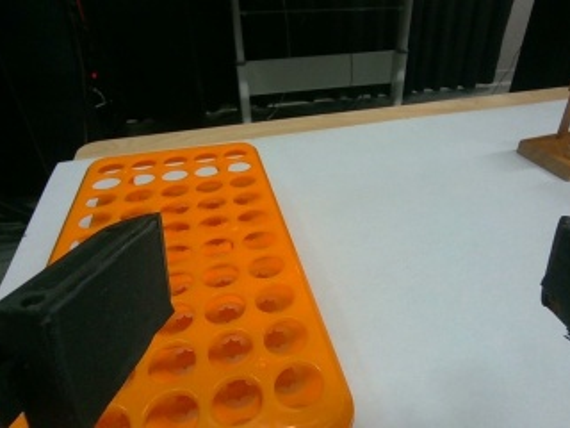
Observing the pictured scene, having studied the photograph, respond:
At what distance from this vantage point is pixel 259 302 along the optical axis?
0.183 m

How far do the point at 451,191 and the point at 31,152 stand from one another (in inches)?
51.72

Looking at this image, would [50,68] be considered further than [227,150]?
Yes

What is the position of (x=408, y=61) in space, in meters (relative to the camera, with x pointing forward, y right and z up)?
(2.276, 0.747, 0.918)

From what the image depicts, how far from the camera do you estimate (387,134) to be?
1.465 feet

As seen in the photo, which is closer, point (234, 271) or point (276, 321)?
point (276, 321)

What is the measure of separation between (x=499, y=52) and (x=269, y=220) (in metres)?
2.786

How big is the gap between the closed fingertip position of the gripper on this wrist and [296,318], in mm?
70

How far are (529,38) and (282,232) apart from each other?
160.5 cm

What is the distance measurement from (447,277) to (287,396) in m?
0.155

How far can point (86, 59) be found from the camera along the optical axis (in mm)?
1799

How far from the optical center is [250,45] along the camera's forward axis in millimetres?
1887

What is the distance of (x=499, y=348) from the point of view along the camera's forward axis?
203 millimetres

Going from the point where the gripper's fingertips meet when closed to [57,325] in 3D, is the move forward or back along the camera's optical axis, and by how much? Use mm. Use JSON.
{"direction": "back", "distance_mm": 53}

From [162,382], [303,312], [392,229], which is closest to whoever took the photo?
[162,382]

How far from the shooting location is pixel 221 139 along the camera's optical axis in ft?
1.619

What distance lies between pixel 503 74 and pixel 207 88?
196.5 centimetres

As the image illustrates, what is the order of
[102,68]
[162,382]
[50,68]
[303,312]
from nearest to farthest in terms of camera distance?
1. [162,382]
2. [303,312]
3. [50,68]
4. [102,68]

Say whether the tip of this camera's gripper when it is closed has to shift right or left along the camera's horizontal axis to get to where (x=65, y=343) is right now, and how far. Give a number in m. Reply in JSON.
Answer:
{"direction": "left", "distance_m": 0.052}

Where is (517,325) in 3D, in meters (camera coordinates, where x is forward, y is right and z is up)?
(0.215, 0.137, -0.066)

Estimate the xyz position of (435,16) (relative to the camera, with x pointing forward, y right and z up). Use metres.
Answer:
(2.166, 0.871, 1.140)

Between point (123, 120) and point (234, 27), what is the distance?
76.4cm

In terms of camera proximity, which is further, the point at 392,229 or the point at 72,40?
the point at 72,40

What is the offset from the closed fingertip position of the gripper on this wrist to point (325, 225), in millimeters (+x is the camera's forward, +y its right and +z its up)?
(194, 12, -2)

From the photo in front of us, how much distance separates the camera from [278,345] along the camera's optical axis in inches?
6.44

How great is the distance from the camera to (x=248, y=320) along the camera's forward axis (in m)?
0.170

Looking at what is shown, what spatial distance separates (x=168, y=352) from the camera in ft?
0.529
